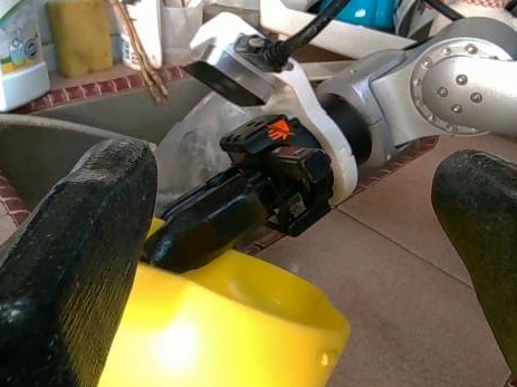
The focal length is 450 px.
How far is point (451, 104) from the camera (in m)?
0.242
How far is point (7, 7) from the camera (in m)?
0.426
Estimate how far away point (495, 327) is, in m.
0.080
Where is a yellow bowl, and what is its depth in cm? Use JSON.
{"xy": [236, 328], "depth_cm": 14.4}
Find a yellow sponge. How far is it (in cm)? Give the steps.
Pixel: (77, 20)
Opposite edges: (54, 40), (109, 32)
Size in pixels = sqrt((109 - 54)^2 + (40 - 32)^2) = 56 px
True size: about 6.6 cm
Distance from the camera = focal length * true size / size in pixels = 450 * 6.6 / 56 = 53.0 cm
